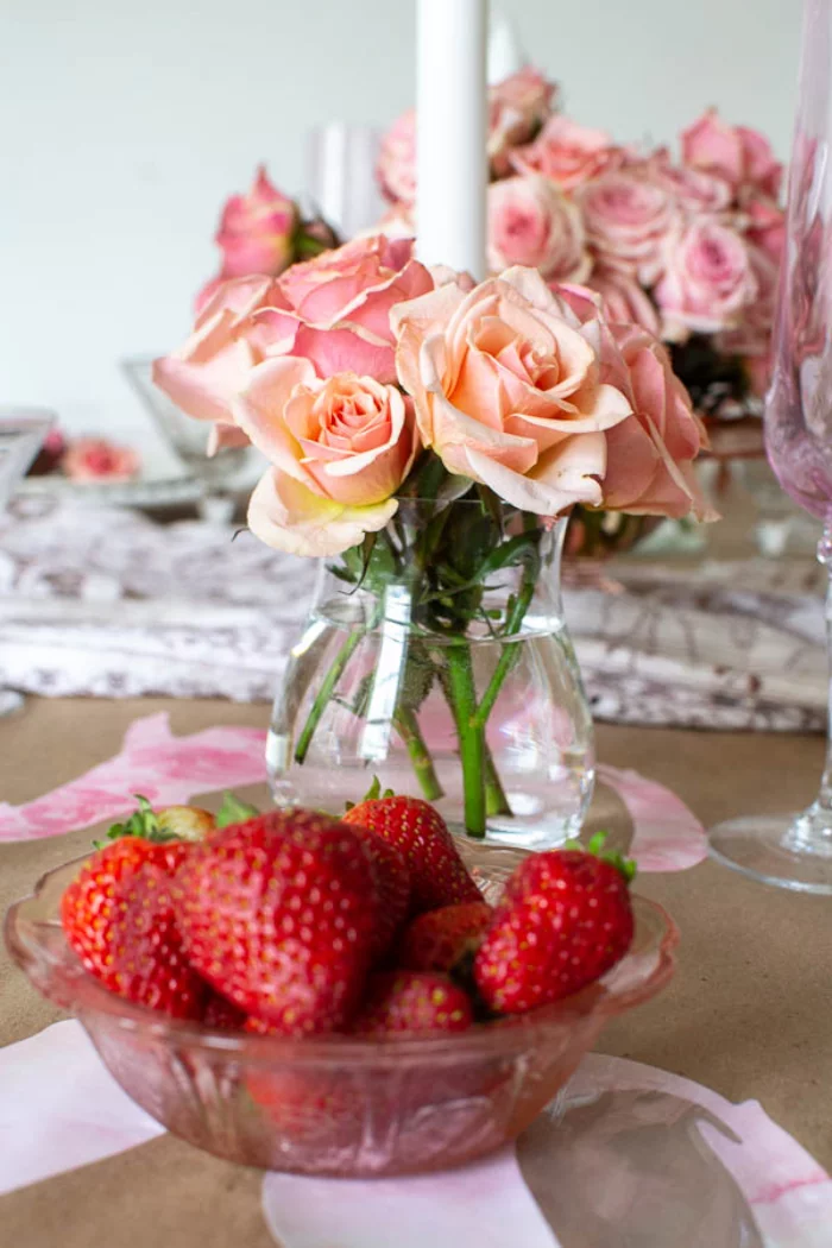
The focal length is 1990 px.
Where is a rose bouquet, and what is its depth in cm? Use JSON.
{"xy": [434, 500], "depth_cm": 58.6}
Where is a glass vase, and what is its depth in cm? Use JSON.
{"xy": [442, 679], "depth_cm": 60.9}
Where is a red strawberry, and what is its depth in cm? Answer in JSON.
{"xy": [282, 918], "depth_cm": 43.4}
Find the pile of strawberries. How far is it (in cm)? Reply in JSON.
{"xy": [335, 921], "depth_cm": 43.5}
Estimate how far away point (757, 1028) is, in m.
0.532
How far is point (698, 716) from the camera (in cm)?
81.2
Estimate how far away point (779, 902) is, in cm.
61.6
